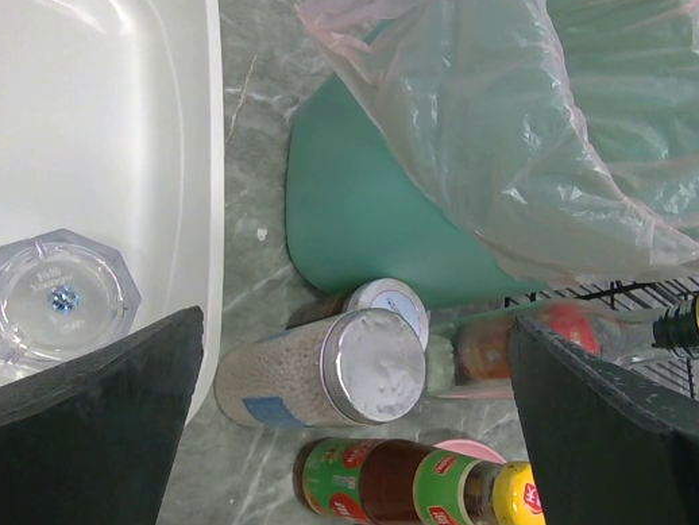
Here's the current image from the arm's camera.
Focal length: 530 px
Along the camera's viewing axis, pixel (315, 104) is 40 cm out.
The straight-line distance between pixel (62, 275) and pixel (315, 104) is 23 cm.
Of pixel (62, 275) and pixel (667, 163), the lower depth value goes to pixel (62, 275).
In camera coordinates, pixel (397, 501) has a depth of 29 cm.
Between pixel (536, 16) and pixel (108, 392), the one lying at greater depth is pixel (536, 16).
